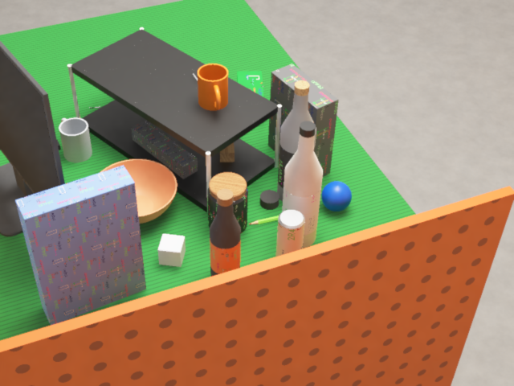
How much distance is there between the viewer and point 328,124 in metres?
1.745

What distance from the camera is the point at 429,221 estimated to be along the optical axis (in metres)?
1.379

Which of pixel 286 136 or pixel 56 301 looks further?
pixel 286 136

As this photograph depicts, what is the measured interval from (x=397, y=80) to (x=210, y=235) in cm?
197.8

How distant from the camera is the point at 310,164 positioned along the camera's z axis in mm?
1549

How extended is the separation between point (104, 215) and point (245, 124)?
42.8cm

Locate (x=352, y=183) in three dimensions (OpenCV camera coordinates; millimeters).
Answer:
(222, -21, 1841)

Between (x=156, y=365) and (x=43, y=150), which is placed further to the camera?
(x=43, y=150)

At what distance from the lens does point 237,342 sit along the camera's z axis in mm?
1384

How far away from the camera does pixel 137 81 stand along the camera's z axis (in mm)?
1811

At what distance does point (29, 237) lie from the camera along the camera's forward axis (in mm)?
1357

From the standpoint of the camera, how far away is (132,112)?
1.986 meters

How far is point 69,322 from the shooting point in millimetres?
1197

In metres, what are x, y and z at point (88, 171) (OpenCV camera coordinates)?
(-0.391, -0.049, 1.849)

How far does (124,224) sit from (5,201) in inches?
17.30

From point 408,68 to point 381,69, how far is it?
11.4 cm
